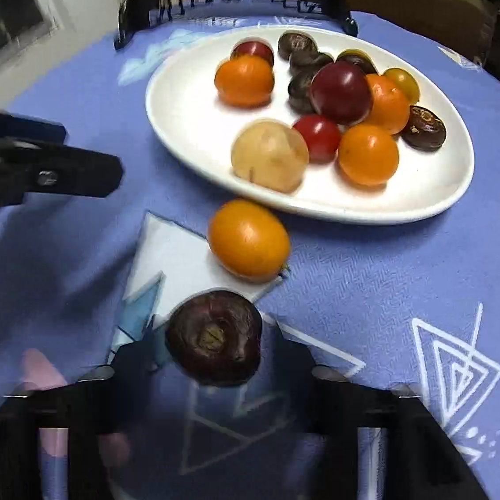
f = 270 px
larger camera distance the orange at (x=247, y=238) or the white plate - the white plate
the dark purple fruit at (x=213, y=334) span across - 4cm
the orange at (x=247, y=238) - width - 4cm
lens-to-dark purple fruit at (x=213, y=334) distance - 11cm
